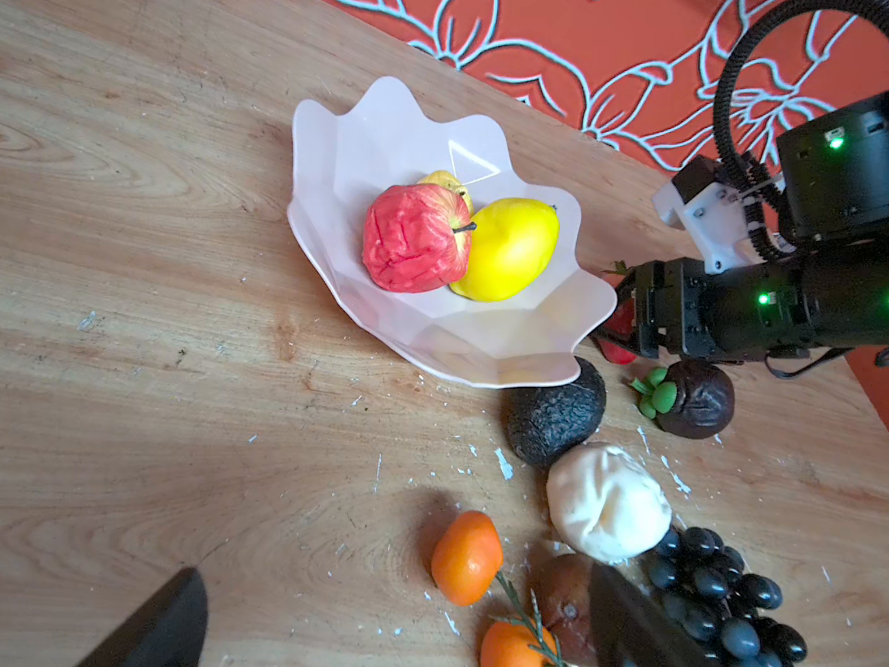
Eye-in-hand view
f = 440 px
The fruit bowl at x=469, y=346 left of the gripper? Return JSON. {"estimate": false}
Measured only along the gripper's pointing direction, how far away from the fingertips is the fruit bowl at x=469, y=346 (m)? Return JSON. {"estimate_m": 0.212}
